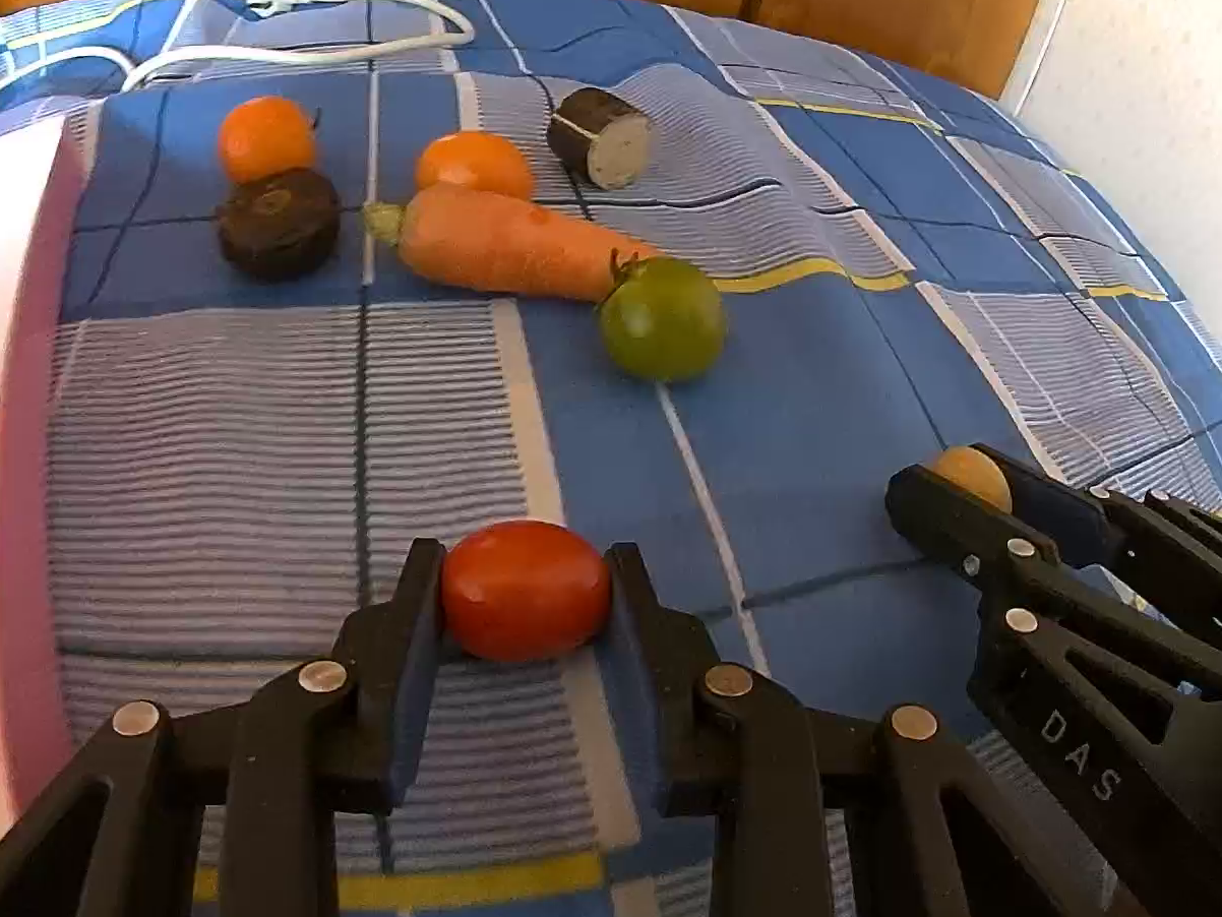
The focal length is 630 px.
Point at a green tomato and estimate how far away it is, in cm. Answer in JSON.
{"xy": [662, 319], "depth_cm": 15.0}
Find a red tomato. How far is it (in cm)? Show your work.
Pixel: (525, 589)
Endpoints: (441, 594), (610, 586)
Size in pixels = √((610 − 441)² + (594 − 586)²) = 169 px
Physical size ≈ 3.0 cm
Depth = focal length × physical size / size in pixels = 630 × 3.0 / 169 = 11.2 cm
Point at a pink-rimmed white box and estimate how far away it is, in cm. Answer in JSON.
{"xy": [29, 338], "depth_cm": 12.7}
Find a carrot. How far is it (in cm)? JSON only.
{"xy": [507, 243], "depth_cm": 17.0}
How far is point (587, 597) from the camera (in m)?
0.105
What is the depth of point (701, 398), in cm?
16.4
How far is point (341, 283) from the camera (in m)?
0.182
